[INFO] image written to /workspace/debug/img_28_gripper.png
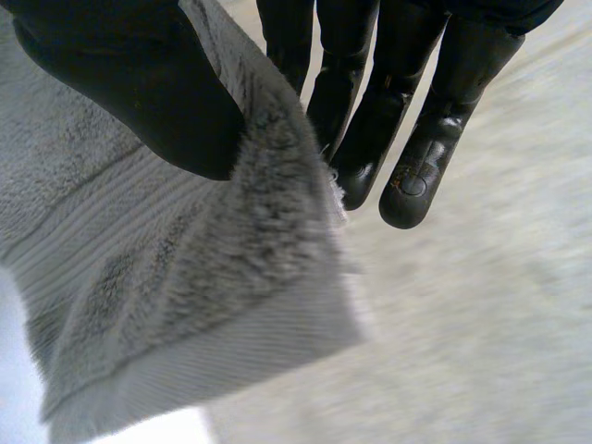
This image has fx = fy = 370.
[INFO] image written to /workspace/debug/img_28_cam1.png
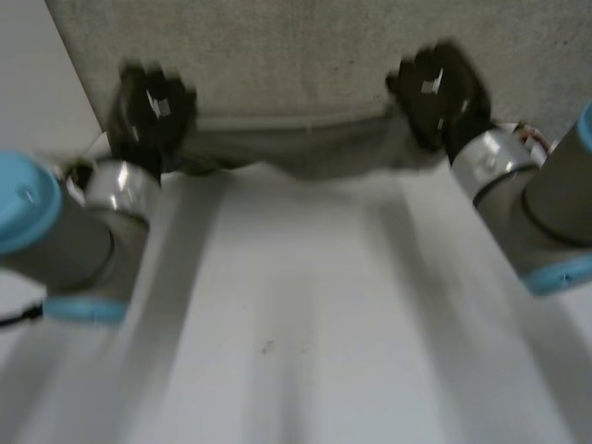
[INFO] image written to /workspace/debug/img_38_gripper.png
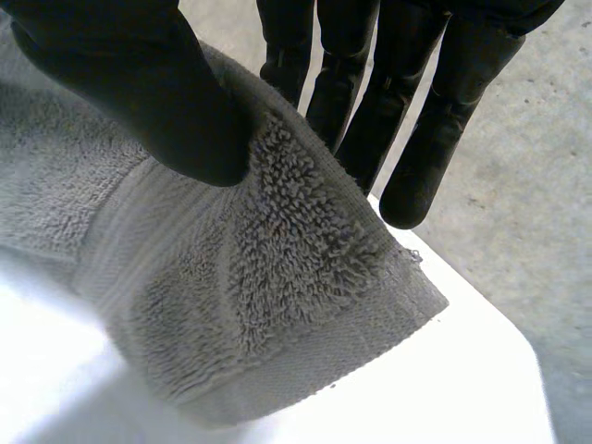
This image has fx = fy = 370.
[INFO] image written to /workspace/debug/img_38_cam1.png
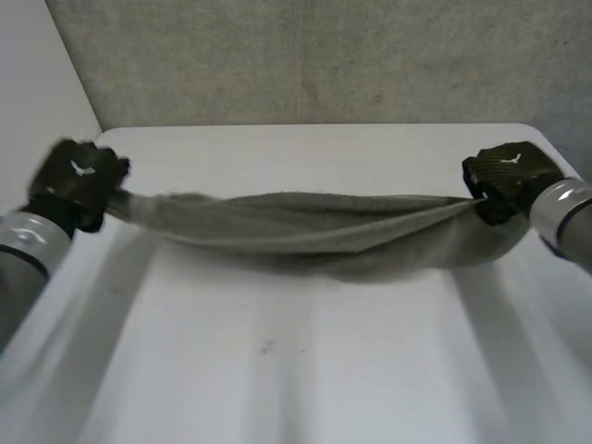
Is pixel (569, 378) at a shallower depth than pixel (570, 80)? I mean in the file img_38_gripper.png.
no
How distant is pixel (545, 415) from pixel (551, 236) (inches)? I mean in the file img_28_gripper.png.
9.9 inches
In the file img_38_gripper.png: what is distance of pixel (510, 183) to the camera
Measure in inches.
22.2 inches
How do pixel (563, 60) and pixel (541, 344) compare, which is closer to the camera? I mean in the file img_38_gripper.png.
pixel (563, 60)
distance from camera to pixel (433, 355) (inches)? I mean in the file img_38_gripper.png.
18.7 inches
